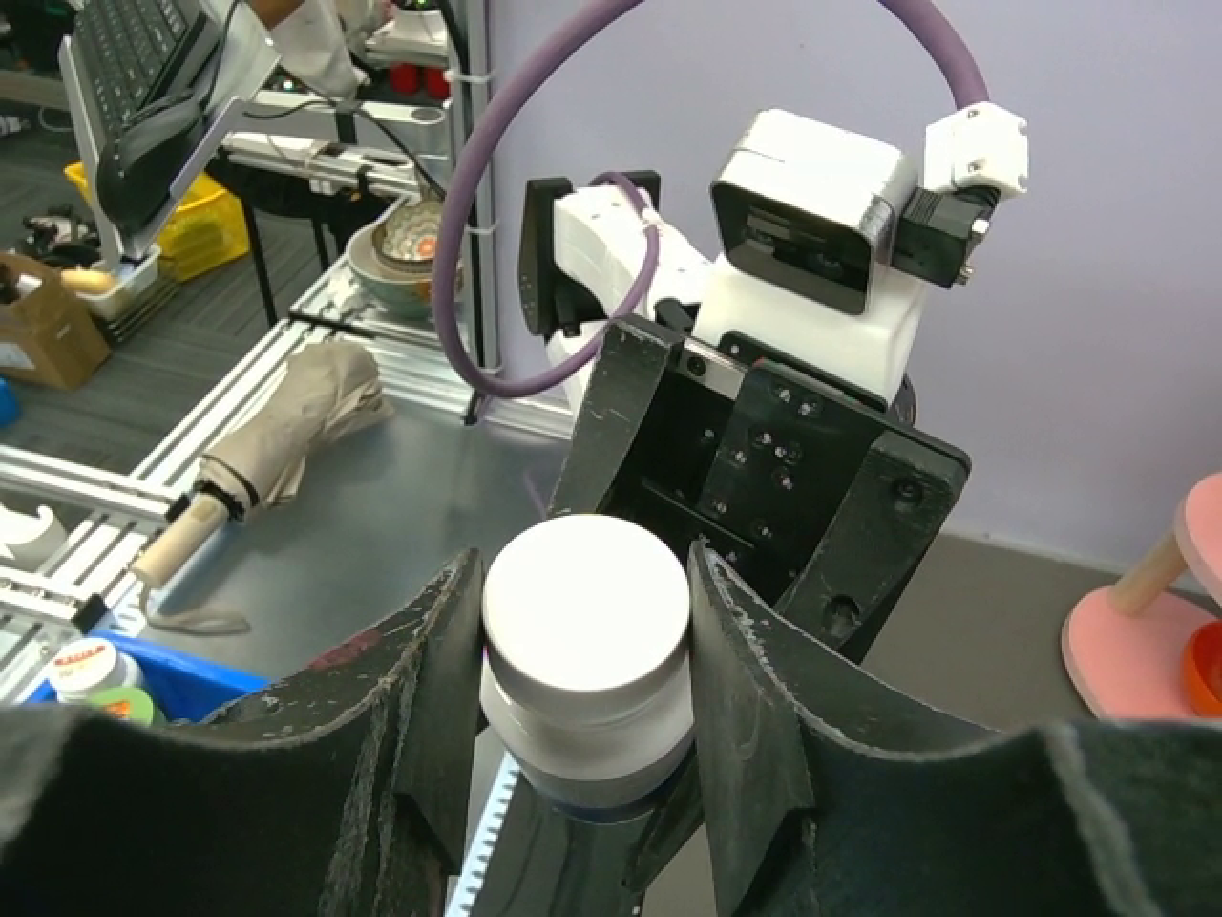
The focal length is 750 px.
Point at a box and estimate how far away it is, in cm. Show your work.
Pixel: (52, 344)
Endpoints: (55, 270), (55, 386)
Apparent size = 386 - 270 = 116 px
Physical size ~ 30.1 cm
Distance from the camera = focal length * physical size / apparent size = 750 * 30.1 / 116 = 194.6 cm
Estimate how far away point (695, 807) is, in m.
0.171
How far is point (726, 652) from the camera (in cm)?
10.7
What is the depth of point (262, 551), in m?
0.709
